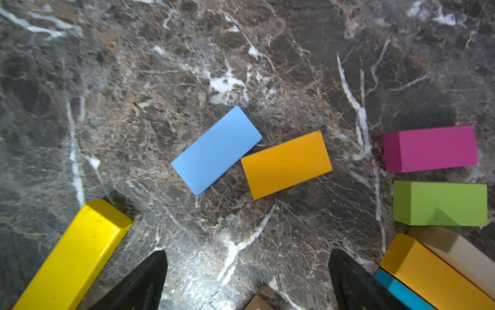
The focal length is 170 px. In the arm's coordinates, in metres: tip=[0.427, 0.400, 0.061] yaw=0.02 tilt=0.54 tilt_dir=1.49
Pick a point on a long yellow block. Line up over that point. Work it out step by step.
Long yellow block: at (418, 268)
Going straight down, the gripper lands at: (242, 233)
Gap right in the image ≈ 0.128 m
Gap up in the image ≈ -0.021 m
Image right, in the arm's axes = (cos(yaw), sin(yaw)) = (cos(0.02), sin(0.02)) = (1.000, 0.020)
Image up, in the arm's axes = (-sin(yaw), cos(yaw)) = (-0.020, 1.000)
Move = gap right * image right + gap up * image up = 0.128 * (1.000, 0.020) + (-0.021) * (-0.020, 1.000) = (0.128, -0.018) m
New position = tip + move = (0.427, 0.400) + (0.128, -0.018) = (0.555, 0.382) m
Length of the move = sqrt(0.128^2 + (-0.018)^2) = 0.129 m
Lined up to begin with (within 0.02 m)? 0.129 >= 0.02, so no
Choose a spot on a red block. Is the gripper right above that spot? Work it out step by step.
Red block: at (442, 147)
Going straight down, the gripper lands at: (242, 233)
Gap right in the image ≈ 0.146 m
Gap up in the image ≈ 0.061 m
Image right, in the arm's axes = (cos(yaw), sin(yaw)) = (cos(0.02), sin(0.02)) = (1.000, 0.020)
Image up, in the arm's axes = (-sin(yaw), cos(yaw)) = (-0.020, 1.000)
Move = gap right * image right + gap up * image up = 0.146 * (1.000, 0.020) + 0.061 * (-0.020, 1.000) = (0.145, 0.064) m
New position = tip + move = (0.427, 0.400) + (0.145, 0.064) = (0.572, 0.464) m
Length of the move = sqrt(0.145^2 + 0.064^2) = 0.158 m
Lined up (within 0.02 m)? 0.158 >= 0.02, so no
